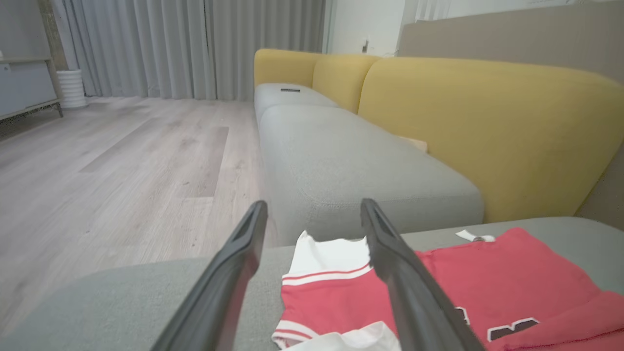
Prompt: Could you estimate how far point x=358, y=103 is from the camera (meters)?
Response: It's about 1.578 meters away.

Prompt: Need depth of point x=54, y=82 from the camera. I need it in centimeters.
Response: Estimated at 192.8 centimeters.

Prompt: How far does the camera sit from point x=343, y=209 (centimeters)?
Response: The depth is 54.8 centimeters.

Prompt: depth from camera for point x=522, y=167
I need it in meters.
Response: It's about 0.622 meters away.

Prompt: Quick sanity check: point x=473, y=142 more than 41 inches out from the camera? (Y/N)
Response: N

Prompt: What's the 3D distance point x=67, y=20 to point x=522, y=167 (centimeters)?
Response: Straight line: 421.0 centimeters.

